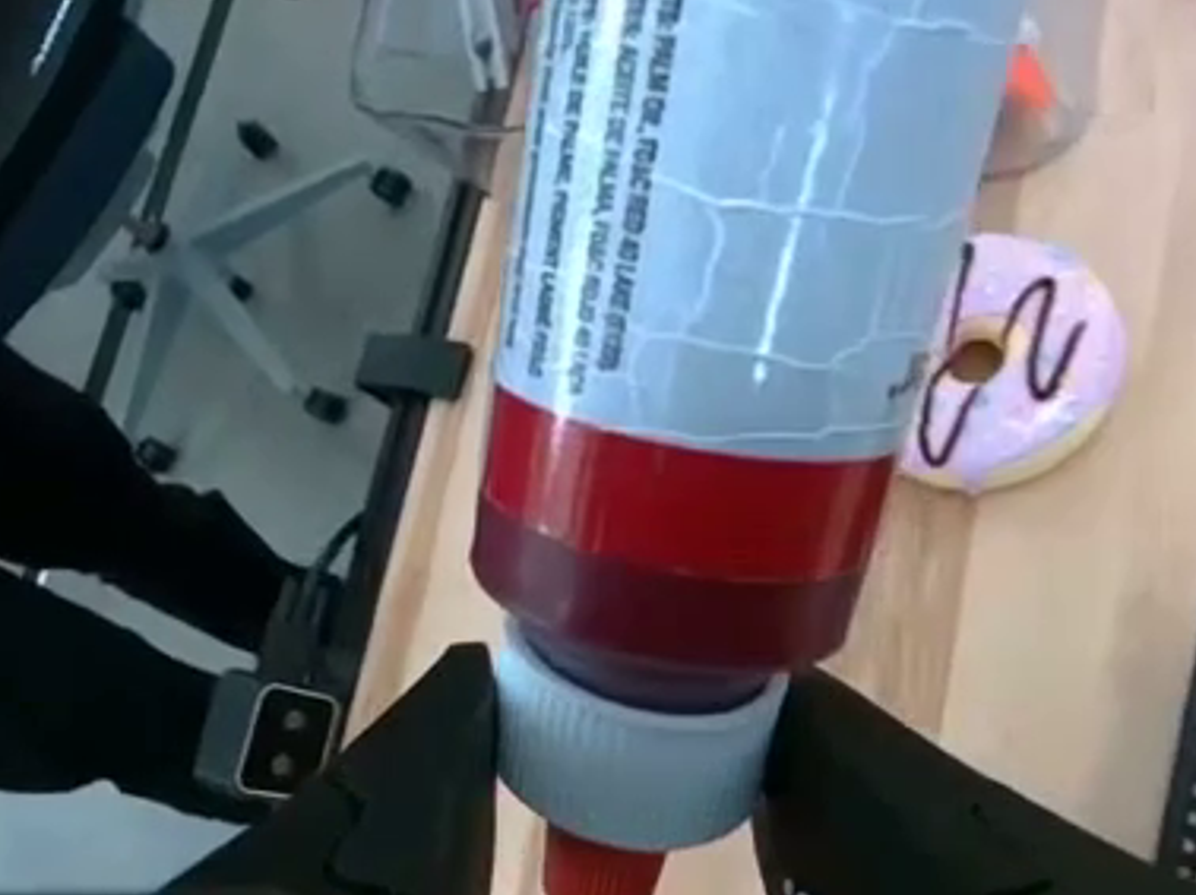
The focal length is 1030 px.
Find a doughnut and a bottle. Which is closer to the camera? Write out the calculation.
Doughnut: pixel (1036, 343), depth ≈ 30.9 cm
Bottle: pixel (760, 121), depth ≈ 7.0 cm
Depths: 7.0 < 30.9
Closer: bottle
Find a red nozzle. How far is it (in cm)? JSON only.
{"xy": [599, 877], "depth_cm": 9.6}
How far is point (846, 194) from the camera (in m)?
0.072
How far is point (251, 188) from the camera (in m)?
2.006
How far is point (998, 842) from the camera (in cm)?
6.5
